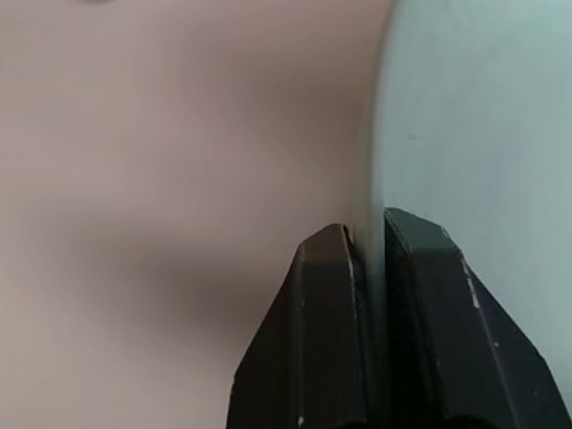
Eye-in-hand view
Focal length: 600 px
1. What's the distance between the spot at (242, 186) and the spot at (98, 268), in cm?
3.5
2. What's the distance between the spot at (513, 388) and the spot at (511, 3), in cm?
9.4
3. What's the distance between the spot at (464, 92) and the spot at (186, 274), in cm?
6.9
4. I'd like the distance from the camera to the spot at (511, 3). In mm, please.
126
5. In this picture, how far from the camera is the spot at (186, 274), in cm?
12.8
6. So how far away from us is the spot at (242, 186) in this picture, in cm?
13.4
